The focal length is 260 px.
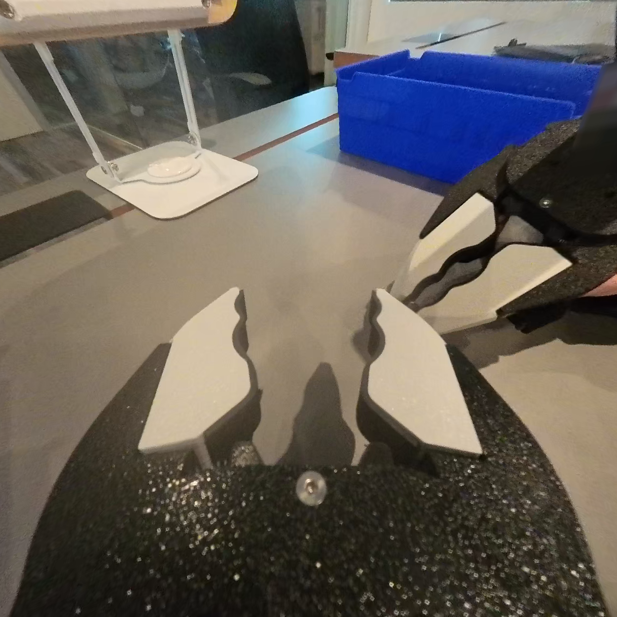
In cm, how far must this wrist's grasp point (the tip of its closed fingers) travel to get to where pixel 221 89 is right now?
100.7

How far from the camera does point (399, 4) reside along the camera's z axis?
2.96 m

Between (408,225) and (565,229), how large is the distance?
6.88 inches

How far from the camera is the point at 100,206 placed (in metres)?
0.33

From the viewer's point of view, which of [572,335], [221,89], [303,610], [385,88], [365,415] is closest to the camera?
[303,610]

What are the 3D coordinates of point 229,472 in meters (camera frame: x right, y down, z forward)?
(-0.016, 0.033, 0.052)

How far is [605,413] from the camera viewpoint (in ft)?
0.54

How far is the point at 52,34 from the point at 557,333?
1.635 ft

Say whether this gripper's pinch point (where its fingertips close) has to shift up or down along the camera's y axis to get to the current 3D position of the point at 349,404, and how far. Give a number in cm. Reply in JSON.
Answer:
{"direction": "down", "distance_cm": 7.2}

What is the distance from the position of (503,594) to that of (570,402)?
19.5 centimetres

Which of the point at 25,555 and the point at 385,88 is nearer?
the point at 25,555

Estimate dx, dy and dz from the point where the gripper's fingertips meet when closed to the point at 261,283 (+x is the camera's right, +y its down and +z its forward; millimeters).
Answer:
(-44, -14, 99)

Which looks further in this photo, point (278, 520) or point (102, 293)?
point (102, 293)

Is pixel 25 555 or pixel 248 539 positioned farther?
pixel 25 555

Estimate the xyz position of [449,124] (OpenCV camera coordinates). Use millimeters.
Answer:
(169, -222, 311)

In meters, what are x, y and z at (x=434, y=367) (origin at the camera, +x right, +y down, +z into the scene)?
(0.040, 0.018, 0.082)

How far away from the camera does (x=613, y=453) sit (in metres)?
0.15

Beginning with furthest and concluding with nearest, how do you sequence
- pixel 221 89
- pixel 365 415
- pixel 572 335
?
pixel 221 89, pixel 572 335, pixel 365 415

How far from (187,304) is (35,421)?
120mm

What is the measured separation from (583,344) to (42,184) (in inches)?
25.60

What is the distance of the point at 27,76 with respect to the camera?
2356 mm

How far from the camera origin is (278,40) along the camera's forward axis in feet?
3.30

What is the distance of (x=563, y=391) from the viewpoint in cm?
17.4

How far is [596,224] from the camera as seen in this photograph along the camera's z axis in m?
0.13

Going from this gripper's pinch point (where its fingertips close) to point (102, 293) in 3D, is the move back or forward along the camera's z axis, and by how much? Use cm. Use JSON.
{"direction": "forward", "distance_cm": 9.3}

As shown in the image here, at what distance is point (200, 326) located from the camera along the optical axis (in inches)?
3.85

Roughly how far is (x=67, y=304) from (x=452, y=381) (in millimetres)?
299
